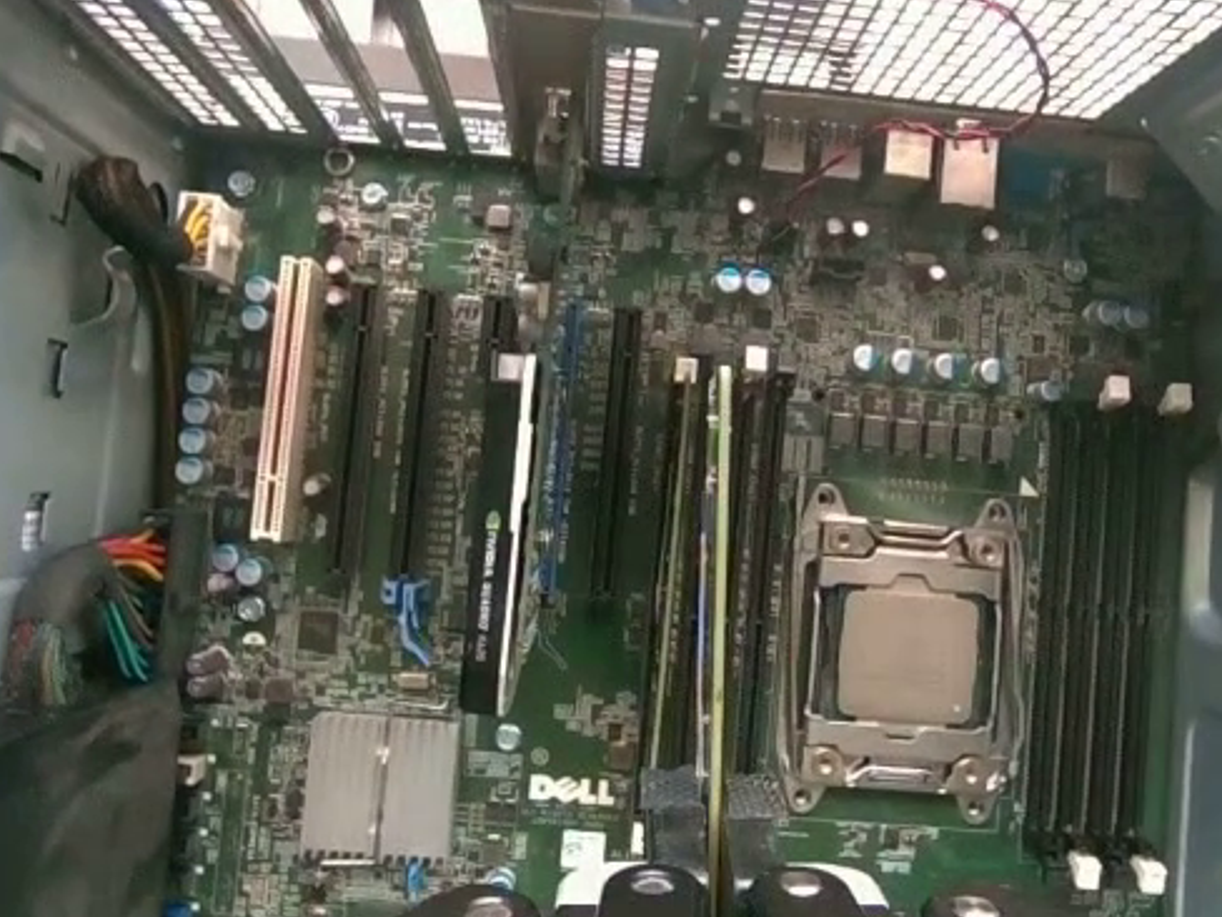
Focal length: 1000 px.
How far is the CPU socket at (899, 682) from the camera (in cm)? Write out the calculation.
Actual size ≈ 8.3 cm
Edges: (893, 791), (909, 525)
Size in pixels = √((909 - 893)² + (791 - 525)²) = 266 px
Distance = focal length × actual size / size in pixels = 1000 × 8.3 / 266 = 31.2 cm
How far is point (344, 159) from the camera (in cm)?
31.5
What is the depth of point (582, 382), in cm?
31.5
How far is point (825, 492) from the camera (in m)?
0.32
